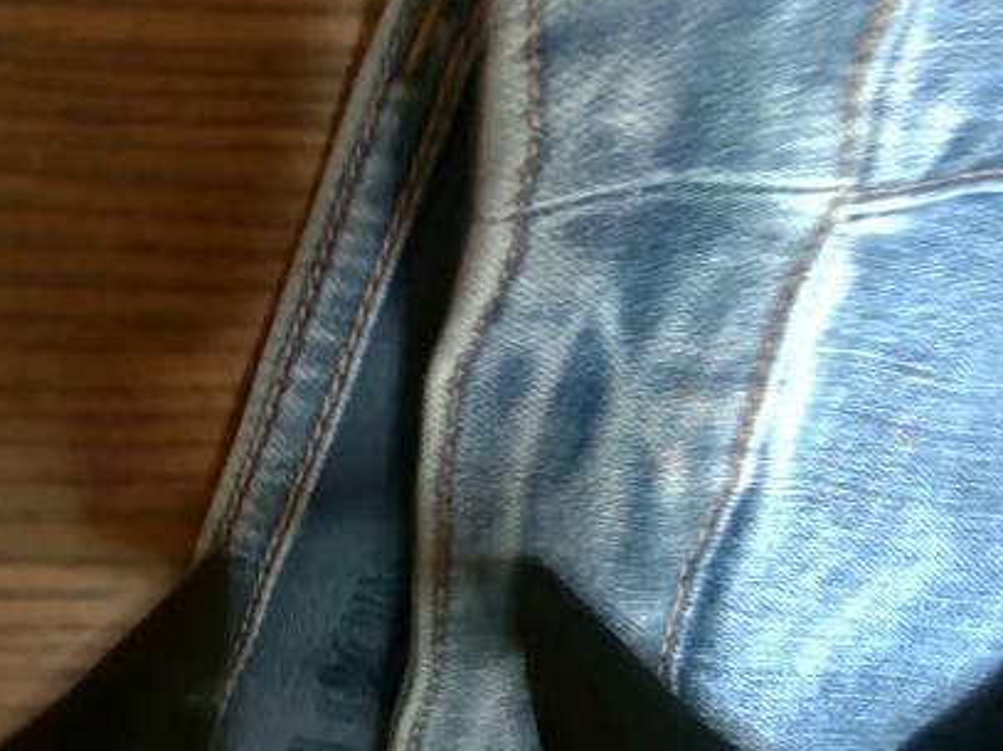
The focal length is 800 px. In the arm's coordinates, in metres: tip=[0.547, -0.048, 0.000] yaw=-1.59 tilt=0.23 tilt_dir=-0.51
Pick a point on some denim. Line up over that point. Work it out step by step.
Denim: pixel (718, 336)
Going straight down, the gripper lands at: (375, 583)
Gap right in the image ≈ 0.039 m
Gap up in the image ≈ 0.031 m
Image right, in the arm's axes = (cos(yaw), sin(yaw)) = (cos(-1.59), sin(-1.59)) = (-0.019, -1.000)
Image up, in the arm's axes = (-sin(yaw), cos(yaw)) = (1.000, -0.019)
Move = gap right · image right + gap up · image up = 0.039 · (-0.019, -1.000) + 0.031 · (1.000, -0.019) = (0.030, -0.040) m
New position = tip + move = (0.547, -0.048) + (0.030, -0.040) = (0.577, -0.088) m
Length of the move = √(0.030² + (-0.040)²) = 0.050 m
Lined up before the move (within 0.02 m)? 0.050 ≥ 0.02, so no
